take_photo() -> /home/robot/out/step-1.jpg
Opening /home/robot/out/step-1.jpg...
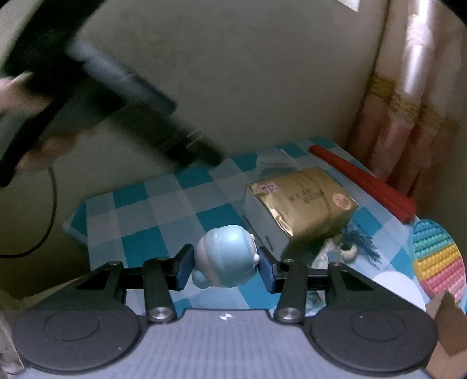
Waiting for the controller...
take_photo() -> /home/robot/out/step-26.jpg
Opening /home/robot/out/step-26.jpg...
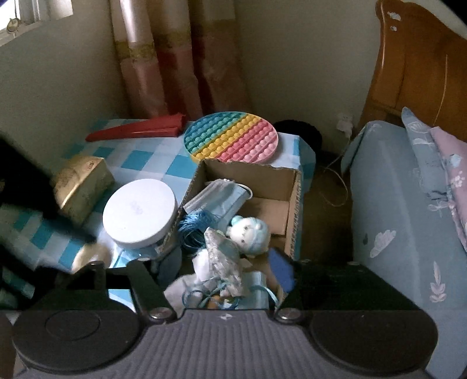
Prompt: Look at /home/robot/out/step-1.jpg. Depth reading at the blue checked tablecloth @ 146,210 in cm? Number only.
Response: 30.4

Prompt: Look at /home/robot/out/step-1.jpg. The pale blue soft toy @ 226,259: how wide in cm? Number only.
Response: 4.0

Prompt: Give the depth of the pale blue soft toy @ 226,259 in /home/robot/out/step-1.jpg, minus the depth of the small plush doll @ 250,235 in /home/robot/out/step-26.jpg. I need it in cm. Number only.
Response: -11.8

